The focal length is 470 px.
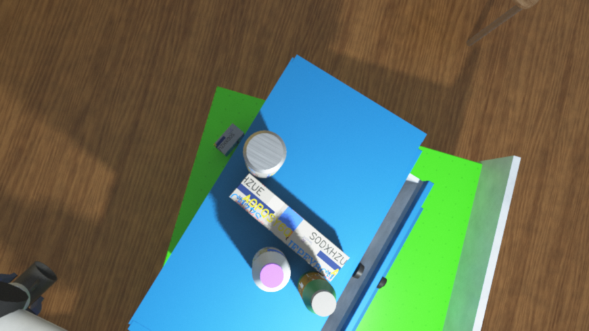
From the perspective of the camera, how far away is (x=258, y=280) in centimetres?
60.1

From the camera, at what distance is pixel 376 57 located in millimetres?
2126

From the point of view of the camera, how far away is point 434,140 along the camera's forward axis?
2121mm

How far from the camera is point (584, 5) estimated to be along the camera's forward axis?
2.232 m

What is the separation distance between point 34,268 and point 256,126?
0.785m

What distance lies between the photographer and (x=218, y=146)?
1.242 metres

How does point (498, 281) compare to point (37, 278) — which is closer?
point (37, 278)

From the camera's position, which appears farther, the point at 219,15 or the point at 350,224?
the point at 219,15

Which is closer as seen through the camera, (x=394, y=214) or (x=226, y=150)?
(x=394, y=214)

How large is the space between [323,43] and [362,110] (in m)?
1.470

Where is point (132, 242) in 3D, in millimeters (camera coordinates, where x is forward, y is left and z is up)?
(1976, 688, -328)

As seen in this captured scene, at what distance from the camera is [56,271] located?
1.942 meters

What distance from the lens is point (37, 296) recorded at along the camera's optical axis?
1.146m

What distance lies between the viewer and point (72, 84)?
200.2 cm

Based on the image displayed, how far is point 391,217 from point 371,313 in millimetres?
479

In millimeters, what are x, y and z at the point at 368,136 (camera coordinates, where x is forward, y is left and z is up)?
(714, -114, 45)

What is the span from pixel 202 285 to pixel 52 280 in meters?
0.672
